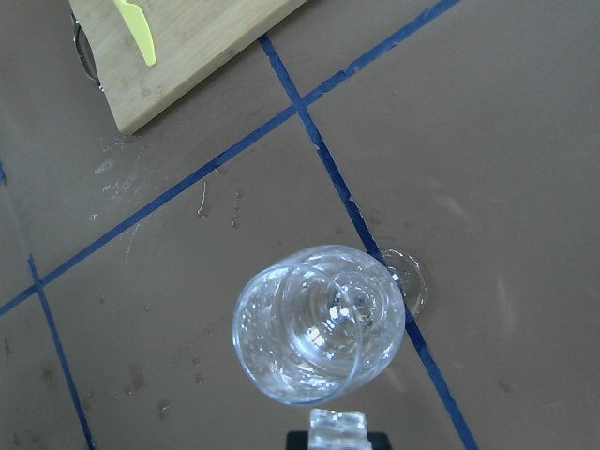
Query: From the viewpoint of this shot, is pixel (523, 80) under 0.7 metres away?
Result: yes
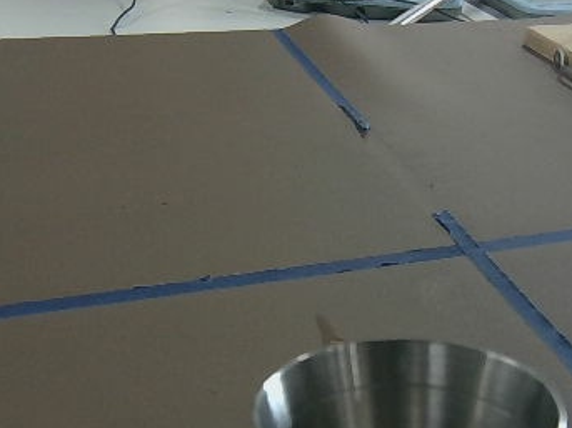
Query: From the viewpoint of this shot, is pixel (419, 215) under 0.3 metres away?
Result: no
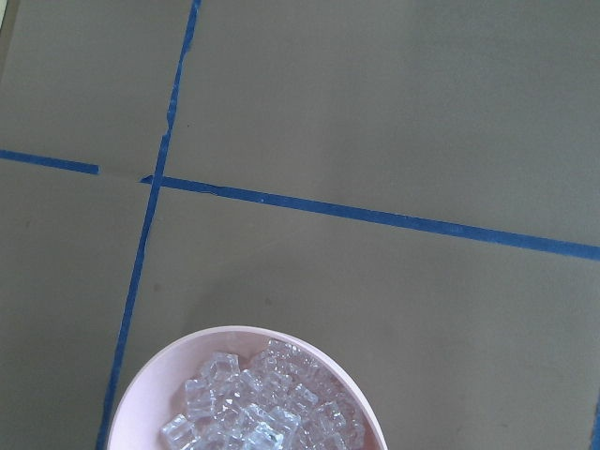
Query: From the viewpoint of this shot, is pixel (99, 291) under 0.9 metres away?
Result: yes
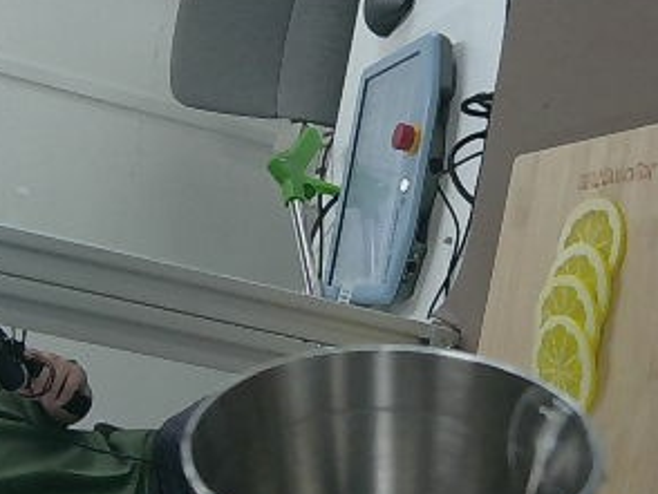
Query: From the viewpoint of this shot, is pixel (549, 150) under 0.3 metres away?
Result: no
